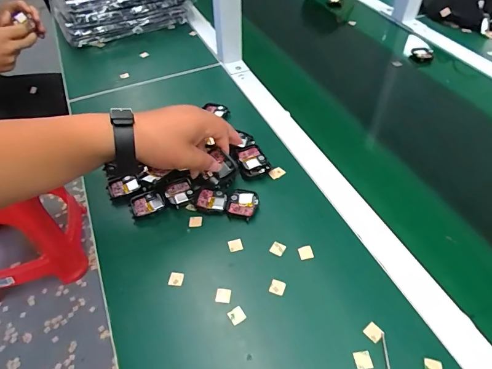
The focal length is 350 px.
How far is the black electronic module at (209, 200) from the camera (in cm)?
46.6
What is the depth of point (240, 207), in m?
0.459
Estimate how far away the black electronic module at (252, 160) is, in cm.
50.6
